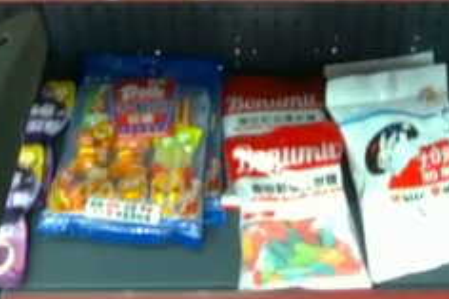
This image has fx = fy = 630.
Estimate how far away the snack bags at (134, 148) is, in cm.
67.9
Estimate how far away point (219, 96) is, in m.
0.734
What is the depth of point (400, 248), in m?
0.610
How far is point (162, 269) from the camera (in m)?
0.601
